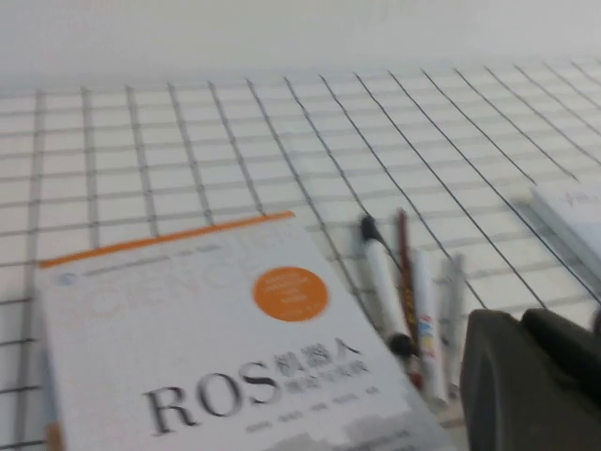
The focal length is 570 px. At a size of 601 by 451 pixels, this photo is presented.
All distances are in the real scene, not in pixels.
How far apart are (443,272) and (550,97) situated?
15.68 inches

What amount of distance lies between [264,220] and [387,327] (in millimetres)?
121

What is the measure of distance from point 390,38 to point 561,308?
439mm

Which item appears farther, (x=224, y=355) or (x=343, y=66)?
(x=343, y=66)

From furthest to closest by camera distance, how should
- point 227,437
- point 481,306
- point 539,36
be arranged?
point 539,36 → point 481,306 → point 227,437

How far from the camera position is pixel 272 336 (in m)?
0.347

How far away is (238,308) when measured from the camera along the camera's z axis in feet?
1.190

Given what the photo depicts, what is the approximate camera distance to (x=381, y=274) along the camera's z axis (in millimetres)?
442

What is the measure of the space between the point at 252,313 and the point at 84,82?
0.443 meters

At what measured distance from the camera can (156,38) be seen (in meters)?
0.663

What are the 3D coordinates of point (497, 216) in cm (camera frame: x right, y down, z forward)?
(18.9, -1.5, 53.4)

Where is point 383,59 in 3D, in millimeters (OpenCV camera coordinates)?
(118, -230, 760)

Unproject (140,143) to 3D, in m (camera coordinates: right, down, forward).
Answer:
(-0.158, -0.092, 0.587)

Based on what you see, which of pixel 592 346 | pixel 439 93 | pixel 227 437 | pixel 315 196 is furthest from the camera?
pixel 439 93

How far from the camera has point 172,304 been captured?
0.362m

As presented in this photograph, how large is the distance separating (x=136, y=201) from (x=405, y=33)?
1.429 ft

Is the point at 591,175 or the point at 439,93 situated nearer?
the point at 591,175

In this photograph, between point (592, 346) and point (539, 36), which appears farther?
point (539, 36)

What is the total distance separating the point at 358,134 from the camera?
2.074 feet

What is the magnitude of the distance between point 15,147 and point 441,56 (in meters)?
0.545

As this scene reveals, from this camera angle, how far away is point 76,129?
597 mm

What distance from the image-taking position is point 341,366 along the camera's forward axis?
333mm

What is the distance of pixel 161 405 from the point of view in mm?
306
